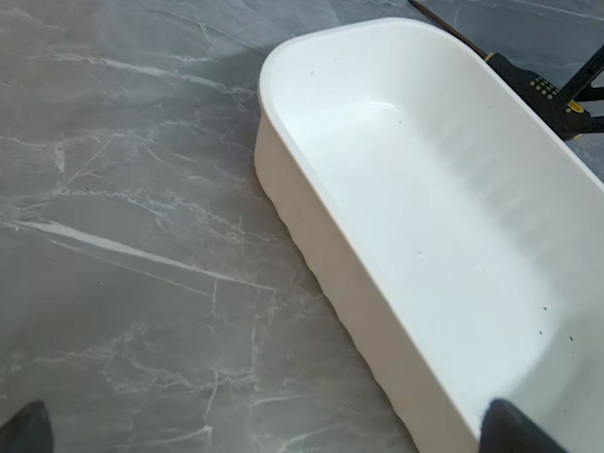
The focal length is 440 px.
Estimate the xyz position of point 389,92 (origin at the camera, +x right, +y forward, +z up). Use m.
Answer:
(0.064, 0.324, 0.094)

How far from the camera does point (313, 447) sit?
0.701 ft

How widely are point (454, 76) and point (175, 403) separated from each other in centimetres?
25.4

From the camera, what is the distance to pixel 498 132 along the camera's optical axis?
29.6 cm

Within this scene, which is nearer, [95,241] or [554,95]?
[95,241]

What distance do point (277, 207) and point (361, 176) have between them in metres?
0.07

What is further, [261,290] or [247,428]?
[261,290]

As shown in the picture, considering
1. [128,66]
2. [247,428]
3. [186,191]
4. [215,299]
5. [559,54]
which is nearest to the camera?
[247,428]

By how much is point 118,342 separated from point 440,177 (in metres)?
0.23

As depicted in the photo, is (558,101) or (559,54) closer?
(558,101)

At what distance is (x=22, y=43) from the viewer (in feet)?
0.88

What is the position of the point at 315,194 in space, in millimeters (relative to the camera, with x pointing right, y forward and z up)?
(6, 204, 15)

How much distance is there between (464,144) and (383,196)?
0.07m

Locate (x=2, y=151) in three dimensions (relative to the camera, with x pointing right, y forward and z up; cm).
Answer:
(-16.6, 23.2, 3.9)

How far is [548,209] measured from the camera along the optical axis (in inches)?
11.33

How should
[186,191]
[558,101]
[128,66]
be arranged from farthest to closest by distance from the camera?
[558,101], [128,66], [186,191]

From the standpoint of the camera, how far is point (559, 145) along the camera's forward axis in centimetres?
27.5

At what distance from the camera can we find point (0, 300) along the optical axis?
7.87 inches

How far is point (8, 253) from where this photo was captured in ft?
0.69

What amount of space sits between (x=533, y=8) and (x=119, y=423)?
1.814 ft

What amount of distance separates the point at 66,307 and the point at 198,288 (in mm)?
62

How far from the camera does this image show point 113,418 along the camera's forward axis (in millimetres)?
194

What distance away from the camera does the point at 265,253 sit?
251mm
